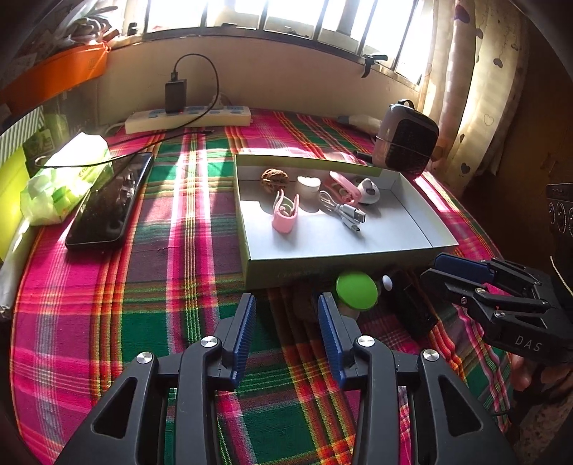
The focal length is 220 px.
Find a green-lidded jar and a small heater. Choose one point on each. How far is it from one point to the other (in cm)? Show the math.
Green-lidded jar: pixel (357, 290), depth ~ 14.3 cm
Small heater: pixel (407, 140), depth ~ 30.4 cm
Gap across the image ~ 26.0 cm
Depth gap = 30.4 - 14.3 = 16.1 cm
Distance = sqrt(gap across the image**2 + depth gap**2) = sqrt(26.0**2 + 16.1**2) = 30.6 cm
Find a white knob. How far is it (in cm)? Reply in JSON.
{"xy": [369, 190], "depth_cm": 25.9}
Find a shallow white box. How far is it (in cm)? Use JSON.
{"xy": [412, 200], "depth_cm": 27.4}
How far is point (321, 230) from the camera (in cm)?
21.9
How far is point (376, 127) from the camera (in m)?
0.477
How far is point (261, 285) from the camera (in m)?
0.156
